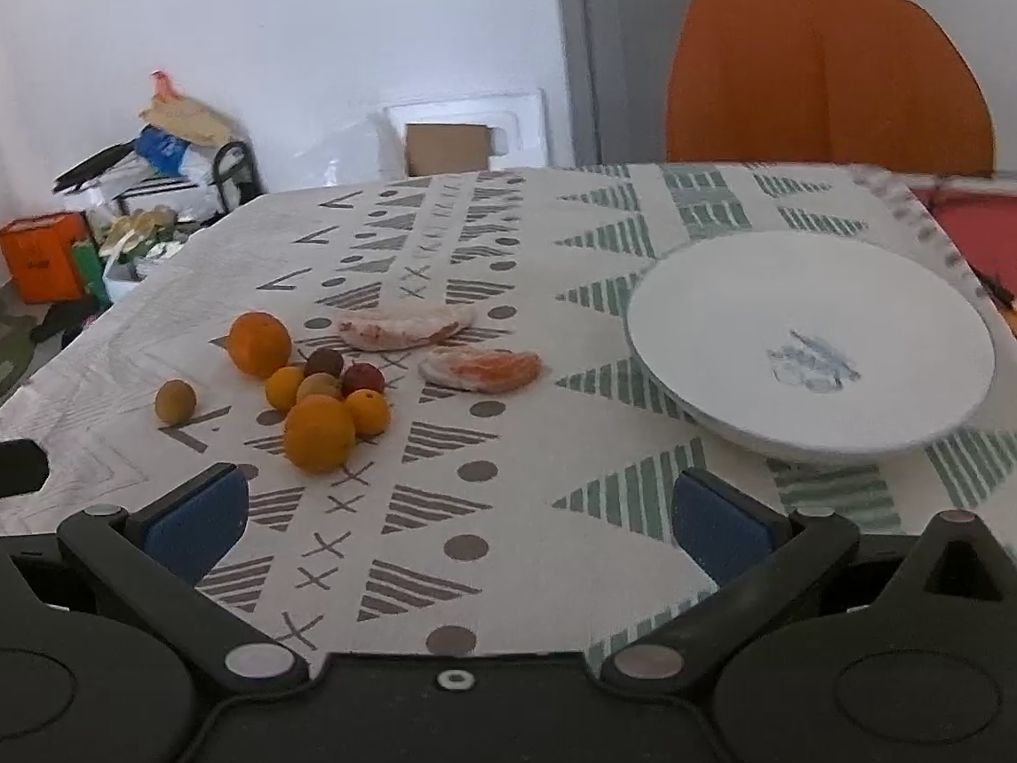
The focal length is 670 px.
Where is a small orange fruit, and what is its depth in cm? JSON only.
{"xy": [321, 436], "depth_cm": 31.2}
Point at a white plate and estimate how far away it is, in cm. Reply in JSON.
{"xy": [814, 347], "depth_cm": 33.6}
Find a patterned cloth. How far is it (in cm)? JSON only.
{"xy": [493, 524], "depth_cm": 27.8}
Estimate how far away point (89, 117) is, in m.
2.039
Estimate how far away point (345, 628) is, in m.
0.239
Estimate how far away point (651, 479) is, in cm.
28.3
